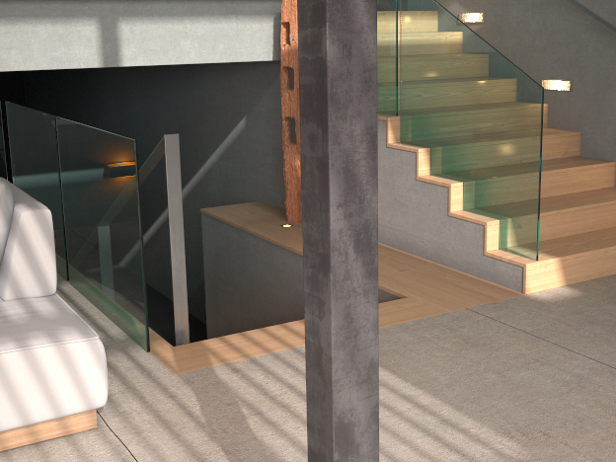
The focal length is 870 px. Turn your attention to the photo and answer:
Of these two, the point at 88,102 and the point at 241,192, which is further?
the point at 88,102

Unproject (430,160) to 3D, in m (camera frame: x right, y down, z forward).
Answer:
(0.77, -0.44, 5.45)

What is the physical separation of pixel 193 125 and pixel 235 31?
89.3 inches

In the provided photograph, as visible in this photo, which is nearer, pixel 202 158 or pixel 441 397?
pixel 441 397

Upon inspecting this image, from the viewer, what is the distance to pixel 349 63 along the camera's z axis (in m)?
1.79

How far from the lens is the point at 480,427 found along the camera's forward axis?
126 inches

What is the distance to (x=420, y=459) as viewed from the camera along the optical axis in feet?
9.78

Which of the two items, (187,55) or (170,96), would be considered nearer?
(187,55)

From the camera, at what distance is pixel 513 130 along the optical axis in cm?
477

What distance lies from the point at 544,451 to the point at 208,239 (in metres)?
4.46

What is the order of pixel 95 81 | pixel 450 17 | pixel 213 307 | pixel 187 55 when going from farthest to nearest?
1. pixel 95 81
2. pixel 213 307
3. pixel 187 55
4. pixel 450 17

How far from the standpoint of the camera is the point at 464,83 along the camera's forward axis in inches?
200

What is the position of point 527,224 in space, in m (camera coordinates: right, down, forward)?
(1.21, -0.04, 4.78)

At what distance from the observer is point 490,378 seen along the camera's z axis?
3637 millimetres

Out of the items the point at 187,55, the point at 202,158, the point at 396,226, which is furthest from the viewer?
the point at 202,158

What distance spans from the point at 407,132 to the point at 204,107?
3.09 m

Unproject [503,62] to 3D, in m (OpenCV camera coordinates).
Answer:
(1.08, -0.93, 4.76)

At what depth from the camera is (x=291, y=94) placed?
6.34 meters

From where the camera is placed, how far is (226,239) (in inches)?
268

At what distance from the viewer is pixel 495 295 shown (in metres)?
4.73

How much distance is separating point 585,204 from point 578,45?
4.29ft

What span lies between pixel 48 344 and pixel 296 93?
365 cm

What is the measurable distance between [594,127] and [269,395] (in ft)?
11.5
